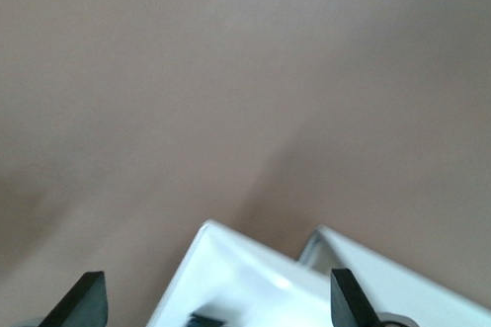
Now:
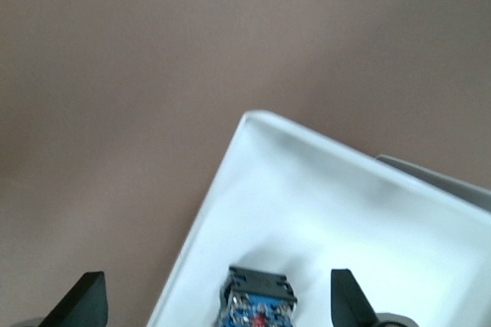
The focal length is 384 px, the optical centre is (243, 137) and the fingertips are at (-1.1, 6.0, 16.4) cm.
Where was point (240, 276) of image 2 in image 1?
[197, 320]
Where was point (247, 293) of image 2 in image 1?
out of view
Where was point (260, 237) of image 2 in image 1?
[212, 296]
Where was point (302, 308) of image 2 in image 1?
out of view
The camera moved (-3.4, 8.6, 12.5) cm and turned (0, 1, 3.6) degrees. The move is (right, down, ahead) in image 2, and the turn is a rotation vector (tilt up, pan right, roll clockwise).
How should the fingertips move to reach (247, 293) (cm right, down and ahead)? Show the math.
Match in image 1: out of view, so can't triangulate
Depth ≈ 18.0 cm
Right of the camera = (x - centre x) · depth / focal length = (247 - 243) · 18.0 / 384 = 0.2 cm
Down from the camera = (y - centre y) · depth / focal length = (293 - 137) · 18.0 / 384 = 7.3 cm
From the fingertips = (right, down, depth) - fingertips = (0.2, 7.3, 18.0) - (-1.1, 6.0, 16.4) = (1.3, 1.3, 1.6) cm
Would the fingertips close on that exact spot? maybe
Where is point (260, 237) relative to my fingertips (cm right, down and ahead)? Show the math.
Match in image 1: (212, 296)
Lens distortion: small
Without the rotation = (212, 296) rotated by (0, -1, -3.6) degrees = (215, 298)
Parallax in y = 298 - 237 = 61 px
Pixels from centre = 298 - 137 = 161 px
Depth = (focal length · move down - pixels from centre · move ahead) / parallax = (384 · 8.6 - 161 · 12.5) / 61 = (3302.4 - 2012.5) / 61 = 1289.9 / 61 = 21.1 cm
Right of the camera = (x - centre x) · depth / focal length = (260 - 243) · 21.1 / 384 = 0.9 cm
Down from the camera = (y - centre y) · depth / focal length = (237 - 137) · 21.1 / 384 = 5.5 cm
From the fingertips = (right, down, depth) - fingertips = (0.9, 5.5, 21.1) - (-1.1, 6.0, 16.4) = (2.0, -0.5, 4.7) cm
Would the fingertips close on that exact spot? no
